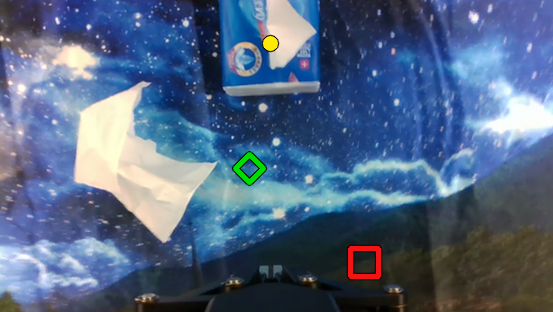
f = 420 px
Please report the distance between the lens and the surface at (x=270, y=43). roughly 15.0 inches
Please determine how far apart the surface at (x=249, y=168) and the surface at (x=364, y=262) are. roughly 6.1 inches
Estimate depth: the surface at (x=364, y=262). roughly 17.3 inches
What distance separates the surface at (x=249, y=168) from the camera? roughly 17.4 inches
